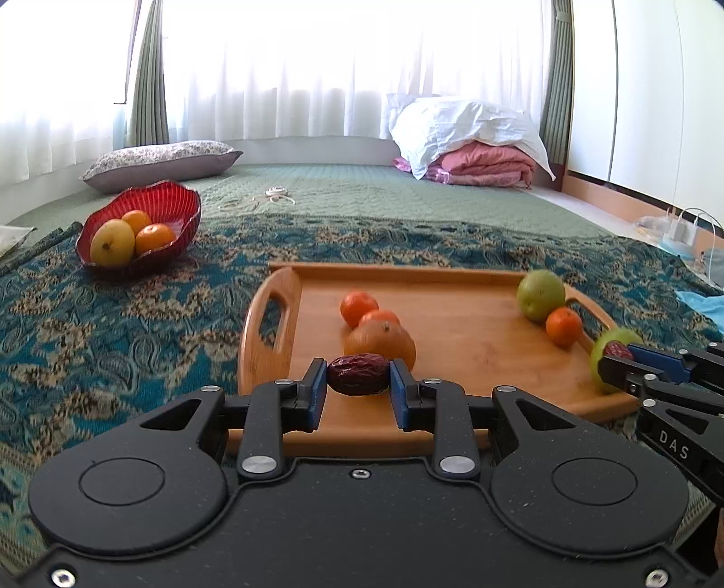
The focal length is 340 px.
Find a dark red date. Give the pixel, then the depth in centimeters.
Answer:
[358,373], 13.9 centimeters

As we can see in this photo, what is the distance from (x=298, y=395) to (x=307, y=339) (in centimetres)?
19.3

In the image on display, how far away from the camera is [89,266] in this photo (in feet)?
1.179

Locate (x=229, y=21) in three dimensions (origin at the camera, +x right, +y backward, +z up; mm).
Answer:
(-675, -1249, 1355)

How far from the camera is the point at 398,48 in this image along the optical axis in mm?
1405

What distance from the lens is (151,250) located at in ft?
1.339

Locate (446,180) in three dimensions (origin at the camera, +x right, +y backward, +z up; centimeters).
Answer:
(36.2, -133.7, 43.6)

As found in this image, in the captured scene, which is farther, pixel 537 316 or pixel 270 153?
pixel 270 153

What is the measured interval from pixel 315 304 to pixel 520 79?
1889 millimetres

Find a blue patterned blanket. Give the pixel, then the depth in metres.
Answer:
[113,326], 0.291 metres

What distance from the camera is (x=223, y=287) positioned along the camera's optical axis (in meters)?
0.374

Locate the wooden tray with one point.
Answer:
[462, 344]

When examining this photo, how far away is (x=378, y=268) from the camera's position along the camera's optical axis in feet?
1.332

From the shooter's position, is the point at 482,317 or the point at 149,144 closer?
the point at 482,317

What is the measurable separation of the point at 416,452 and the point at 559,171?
1909 millimetres

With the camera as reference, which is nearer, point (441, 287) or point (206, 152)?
point (441, 287)

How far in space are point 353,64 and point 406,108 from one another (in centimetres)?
35.9

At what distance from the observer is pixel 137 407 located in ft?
0.648

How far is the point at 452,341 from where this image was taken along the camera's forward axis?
0.308 m

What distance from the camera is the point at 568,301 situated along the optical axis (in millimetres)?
358

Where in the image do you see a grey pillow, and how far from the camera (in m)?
(163,161), 1.091 m

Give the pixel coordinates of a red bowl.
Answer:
[150, 217]
